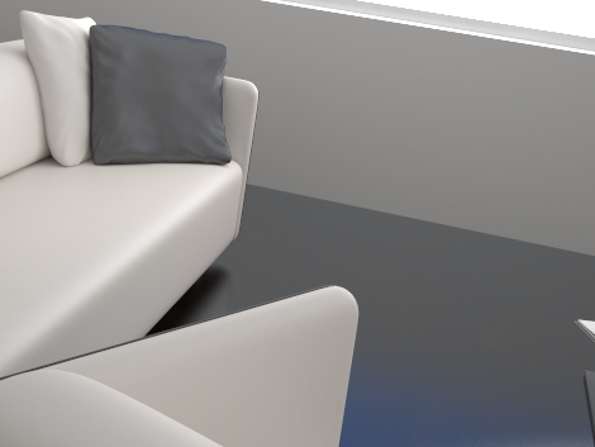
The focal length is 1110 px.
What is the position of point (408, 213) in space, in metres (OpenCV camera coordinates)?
(0.50, -0.05, 5.20)

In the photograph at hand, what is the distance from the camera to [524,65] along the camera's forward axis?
194 inches

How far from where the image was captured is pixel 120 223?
3.05 m

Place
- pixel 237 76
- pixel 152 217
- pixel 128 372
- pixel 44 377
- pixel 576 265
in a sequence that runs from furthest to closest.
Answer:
pixel 237 76 → pixel 576 265 → pixel 152 217 → pixel 128 372 → pixel 44 377

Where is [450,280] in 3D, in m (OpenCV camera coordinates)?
(0.57, 0.21, 4.37)

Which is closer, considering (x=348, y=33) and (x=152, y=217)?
(x=152, y=217)

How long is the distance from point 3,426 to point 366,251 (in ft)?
11.2

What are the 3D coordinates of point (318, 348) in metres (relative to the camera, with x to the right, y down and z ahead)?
(0.03, 0.19, 1.85)

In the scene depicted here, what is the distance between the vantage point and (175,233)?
322 cm

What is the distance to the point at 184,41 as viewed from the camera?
12.9 ft

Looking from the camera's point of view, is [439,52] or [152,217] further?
[439,52]

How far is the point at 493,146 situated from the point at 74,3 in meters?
2.11

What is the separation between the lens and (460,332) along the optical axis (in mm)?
3831

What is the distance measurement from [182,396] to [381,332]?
215 cm

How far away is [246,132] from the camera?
404 centimetres

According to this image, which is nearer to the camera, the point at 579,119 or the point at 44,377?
the point at 44,377

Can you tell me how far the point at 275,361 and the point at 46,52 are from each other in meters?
2.12

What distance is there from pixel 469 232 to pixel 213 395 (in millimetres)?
3569

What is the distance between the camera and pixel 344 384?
1.95m

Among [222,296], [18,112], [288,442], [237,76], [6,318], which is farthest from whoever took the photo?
[237,76]

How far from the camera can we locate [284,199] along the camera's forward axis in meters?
5.16

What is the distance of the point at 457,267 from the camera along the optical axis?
14.9 feet

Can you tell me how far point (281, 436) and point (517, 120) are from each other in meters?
3.40
